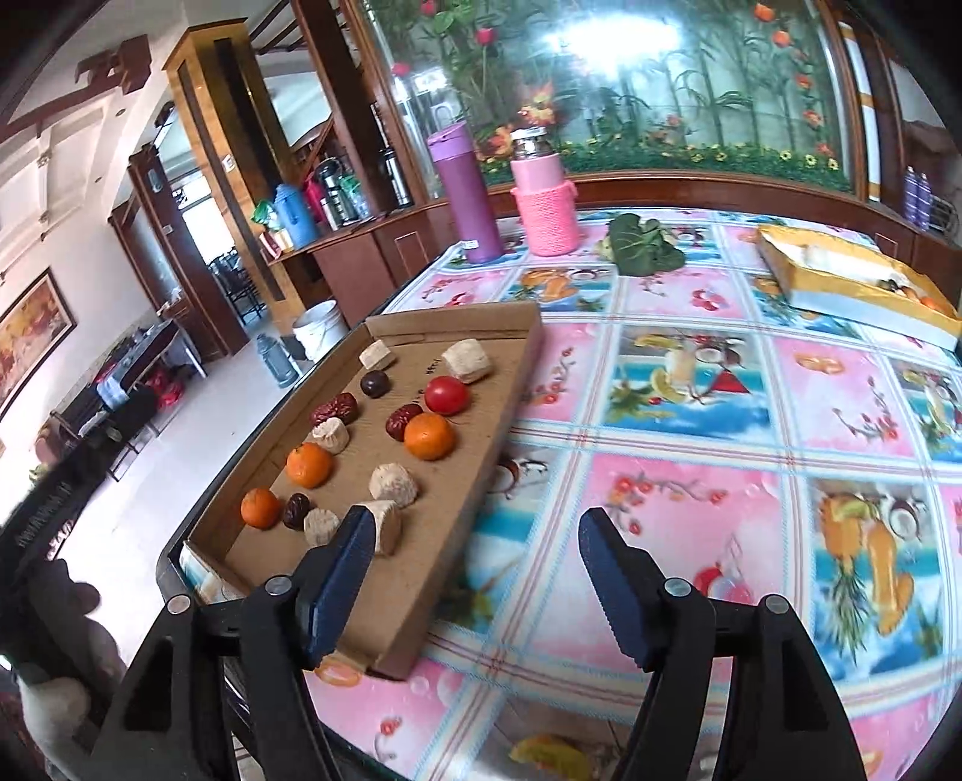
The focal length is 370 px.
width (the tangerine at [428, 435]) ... 3.4 cm
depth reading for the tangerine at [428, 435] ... 24.1 cm
